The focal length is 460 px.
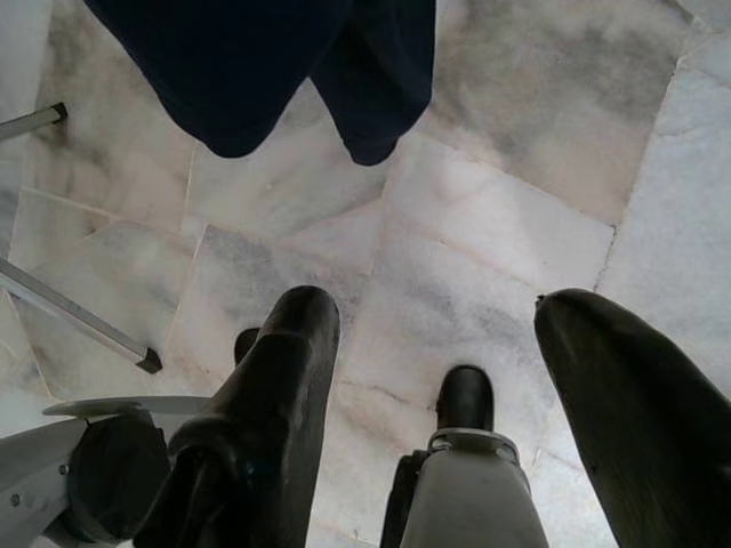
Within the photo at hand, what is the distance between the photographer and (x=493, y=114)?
63.7 centimetres

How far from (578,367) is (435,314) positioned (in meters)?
0.555

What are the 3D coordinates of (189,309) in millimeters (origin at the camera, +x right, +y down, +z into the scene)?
(-271, 61, 703)

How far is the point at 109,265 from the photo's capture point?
735 millimetres

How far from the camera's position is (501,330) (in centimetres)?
61.8

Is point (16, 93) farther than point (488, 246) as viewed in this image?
Yes

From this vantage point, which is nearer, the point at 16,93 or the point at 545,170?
the point at 545,170

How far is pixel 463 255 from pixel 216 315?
37.3cm

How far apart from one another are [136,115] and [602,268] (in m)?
0.737

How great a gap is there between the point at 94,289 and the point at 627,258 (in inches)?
31.02

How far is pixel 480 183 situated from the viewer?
63.6 cm

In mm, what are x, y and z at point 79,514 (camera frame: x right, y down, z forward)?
(-184, 157, 296)

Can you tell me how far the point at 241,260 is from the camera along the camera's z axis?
2.272ft

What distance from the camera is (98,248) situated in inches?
29.18

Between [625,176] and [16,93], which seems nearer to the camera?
[625,176]

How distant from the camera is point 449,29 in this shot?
654 millimetres

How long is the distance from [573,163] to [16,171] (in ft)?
2.899

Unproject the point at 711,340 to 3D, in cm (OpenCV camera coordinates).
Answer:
(43.0, 8.9, 57.8)

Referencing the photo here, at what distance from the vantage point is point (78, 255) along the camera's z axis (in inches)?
29.42

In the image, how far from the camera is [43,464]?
0.938 ft

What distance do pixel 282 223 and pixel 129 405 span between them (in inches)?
14.47
